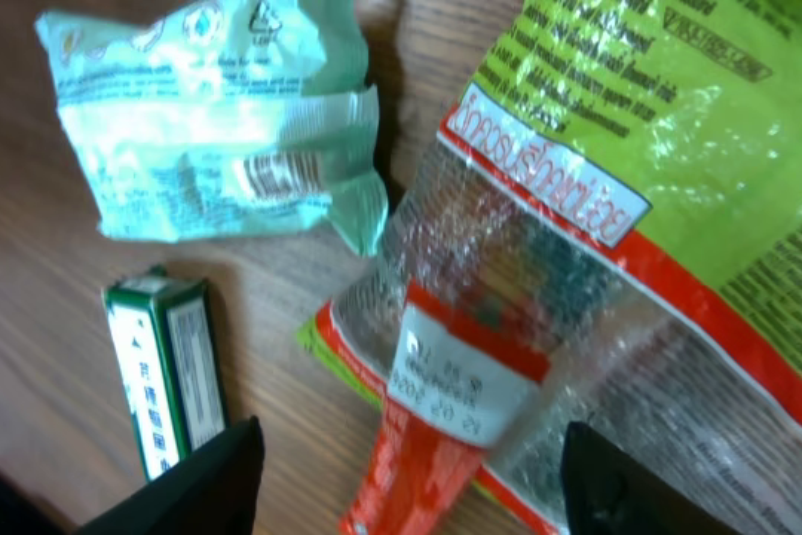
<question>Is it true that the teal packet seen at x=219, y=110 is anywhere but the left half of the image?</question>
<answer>no</answer>
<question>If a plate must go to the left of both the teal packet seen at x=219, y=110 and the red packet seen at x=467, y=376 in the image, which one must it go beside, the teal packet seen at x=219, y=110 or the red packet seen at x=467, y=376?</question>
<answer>the teal packet</answer>
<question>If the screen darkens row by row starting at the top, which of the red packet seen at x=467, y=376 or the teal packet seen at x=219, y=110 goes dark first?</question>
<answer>the teal packet</answer>
